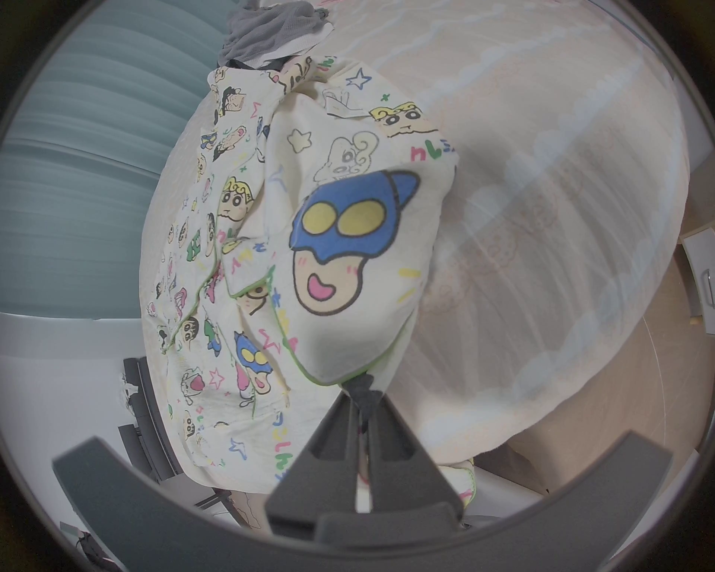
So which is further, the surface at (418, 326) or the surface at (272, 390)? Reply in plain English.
Of the surface at (418, 326) and the surface at (272, 390), the more distant from the viewpoint is the surface at (272, 390).
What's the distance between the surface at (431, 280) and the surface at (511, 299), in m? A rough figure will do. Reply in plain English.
Measured point to point, the surface at (431, 280) and the surface at (511, 299) are 0.04 m apart.
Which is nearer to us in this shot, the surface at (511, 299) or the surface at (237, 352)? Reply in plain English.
For the surface at (511, 299) versus the surface at (237, 352), closer to the camera is the surface at (511, 299).
